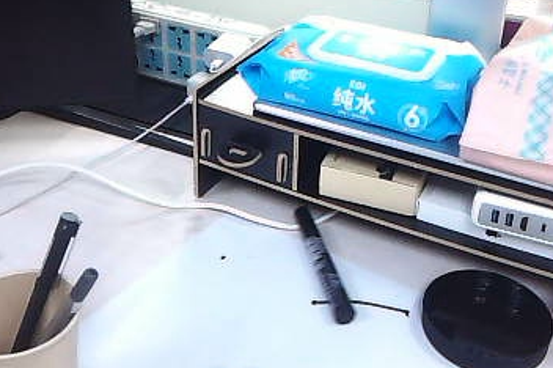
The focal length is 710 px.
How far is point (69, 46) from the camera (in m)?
0.74
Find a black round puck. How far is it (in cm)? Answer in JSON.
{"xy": [487, 321], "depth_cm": 56.8}
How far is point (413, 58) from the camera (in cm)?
63.8
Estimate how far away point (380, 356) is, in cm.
54.0
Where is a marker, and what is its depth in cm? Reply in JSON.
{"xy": [336, 294], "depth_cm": 58.7}
